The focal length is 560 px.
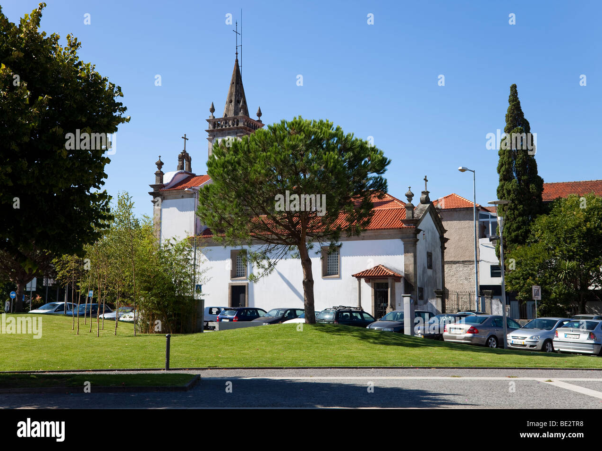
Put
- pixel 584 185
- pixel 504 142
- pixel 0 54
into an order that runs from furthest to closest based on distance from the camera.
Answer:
pixel 584 185 → pixel 504 142 → pixel 0 54

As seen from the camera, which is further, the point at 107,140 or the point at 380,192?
the point at 380,192

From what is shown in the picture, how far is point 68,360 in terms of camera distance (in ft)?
60.3

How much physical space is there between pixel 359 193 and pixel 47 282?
4812cm

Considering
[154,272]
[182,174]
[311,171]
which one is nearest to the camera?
[311,171]

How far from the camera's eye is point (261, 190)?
24794 mm

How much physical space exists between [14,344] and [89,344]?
3.24 metres

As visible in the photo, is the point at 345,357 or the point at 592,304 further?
the point at 592,304

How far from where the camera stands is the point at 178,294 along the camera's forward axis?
30335 mm

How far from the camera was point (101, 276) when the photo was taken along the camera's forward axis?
31844 mm

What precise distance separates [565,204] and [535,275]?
5922 millimetres

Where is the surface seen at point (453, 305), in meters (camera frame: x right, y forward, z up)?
(12.65, 46.11, -6.62)

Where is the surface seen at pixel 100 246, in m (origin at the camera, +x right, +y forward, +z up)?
(-10.90, 30.35, -1.14)

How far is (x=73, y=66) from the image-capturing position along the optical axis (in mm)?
12079

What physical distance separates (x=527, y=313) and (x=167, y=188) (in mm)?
31785

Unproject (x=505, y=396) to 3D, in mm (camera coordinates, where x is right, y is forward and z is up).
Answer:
(3917, 10662, -3280)

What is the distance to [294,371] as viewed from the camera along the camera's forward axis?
618 inches

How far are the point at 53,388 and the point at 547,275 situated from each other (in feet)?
110

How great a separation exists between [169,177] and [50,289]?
23996mm

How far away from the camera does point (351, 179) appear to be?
83.2 ft

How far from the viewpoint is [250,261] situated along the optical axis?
27.0 metres

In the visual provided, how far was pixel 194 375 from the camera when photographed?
1293cm
